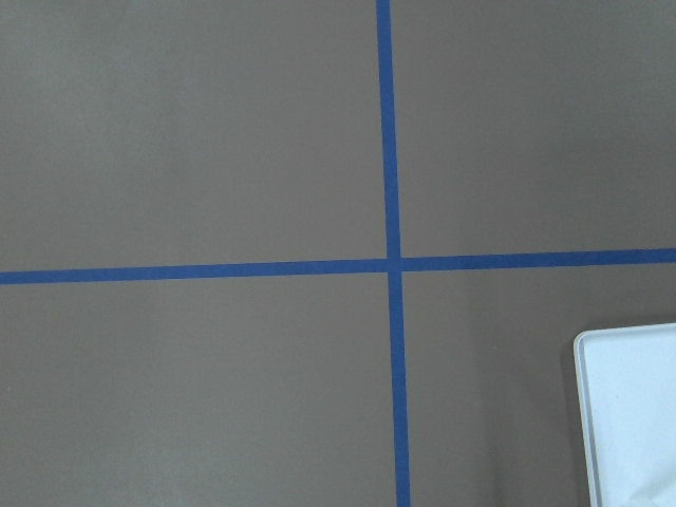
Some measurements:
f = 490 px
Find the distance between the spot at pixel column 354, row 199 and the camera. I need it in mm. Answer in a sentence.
As far as I can tell, the spot at pixel column 354, row 199 is 360 millimetres from the camera.
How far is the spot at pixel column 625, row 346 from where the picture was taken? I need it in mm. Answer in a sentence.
The spot at pixel column 625, row 346 is at a depth of 334 millimetres.
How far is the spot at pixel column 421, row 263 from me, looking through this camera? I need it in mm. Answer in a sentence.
The camera depth at the spot at pixel column 421, row 263 is 353 millimetres.
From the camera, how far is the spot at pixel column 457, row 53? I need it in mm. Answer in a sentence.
The z-distance from the camera to the spot at pixel column 457, row 53 is 354 millimetres.
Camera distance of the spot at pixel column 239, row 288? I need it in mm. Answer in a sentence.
The spot at pixel column 239, row 288 is at a depth of 369 millimetres.
